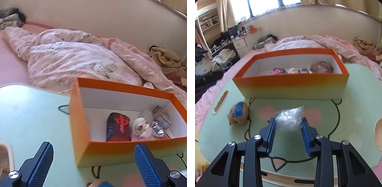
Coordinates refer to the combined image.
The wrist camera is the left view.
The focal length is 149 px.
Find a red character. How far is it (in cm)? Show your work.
Position in the image: (119, 126)
Opposite edges: (106, 126), (130, 126)
Size in the image = 130 - 106 = 24 px
Real size ≈ 4.0 cm
Depth = focal length × real size / size in the image = 149 × 4.0 / 24 = 24.8 cm
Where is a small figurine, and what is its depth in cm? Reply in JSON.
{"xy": [140, 128], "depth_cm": 25.8}
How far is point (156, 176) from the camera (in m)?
0.07
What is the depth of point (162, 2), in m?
0.85
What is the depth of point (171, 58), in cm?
99.1
